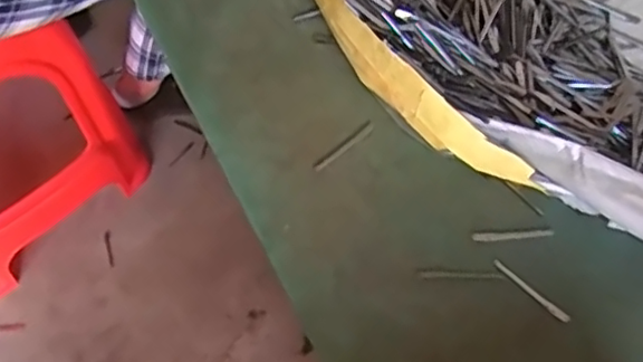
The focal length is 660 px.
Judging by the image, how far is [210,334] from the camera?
107.3 centimetres

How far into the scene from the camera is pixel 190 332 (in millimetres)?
1071

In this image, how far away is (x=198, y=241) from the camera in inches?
44.54

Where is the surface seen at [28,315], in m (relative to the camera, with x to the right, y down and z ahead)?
(-0.480, 0.220, 1.078)

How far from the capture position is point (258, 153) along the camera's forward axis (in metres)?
0.547

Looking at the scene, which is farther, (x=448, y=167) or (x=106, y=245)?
(x=106, y=245)

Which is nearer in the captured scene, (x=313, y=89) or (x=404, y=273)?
(x=404, y=273)

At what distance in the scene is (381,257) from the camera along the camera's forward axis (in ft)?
1.681

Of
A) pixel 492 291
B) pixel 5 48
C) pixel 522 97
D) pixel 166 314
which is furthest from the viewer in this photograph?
pixel 166 314

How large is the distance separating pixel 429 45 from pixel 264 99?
15.0cm

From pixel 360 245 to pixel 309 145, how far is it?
0.320ft

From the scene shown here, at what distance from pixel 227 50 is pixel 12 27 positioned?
318 millimetres

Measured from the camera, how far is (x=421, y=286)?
1.651 feet

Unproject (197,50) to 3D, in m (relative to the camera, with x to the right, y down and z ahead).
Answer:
(-0.112, -0.117, 0.594)

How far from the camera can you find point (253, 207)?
0.523 metres

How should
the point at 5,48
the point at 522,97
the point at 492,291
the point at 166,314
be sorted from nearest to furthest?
the point at 492,291
the point at 522,97
the point at 5,48
the point at 166,314

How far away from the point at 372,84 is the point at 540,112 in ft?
0.470

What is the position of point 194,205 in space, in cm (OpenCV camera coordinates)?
(-22.3, 4.2, 115.8)

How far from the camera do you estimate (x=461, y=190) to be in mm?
544

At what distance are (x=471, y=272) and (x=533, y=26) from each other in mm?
243

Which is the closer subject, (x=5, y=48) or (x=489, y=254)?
(x=489, y=254)

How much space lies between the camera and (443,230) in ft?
1.729

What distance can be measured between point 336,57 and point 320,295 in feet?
0.750
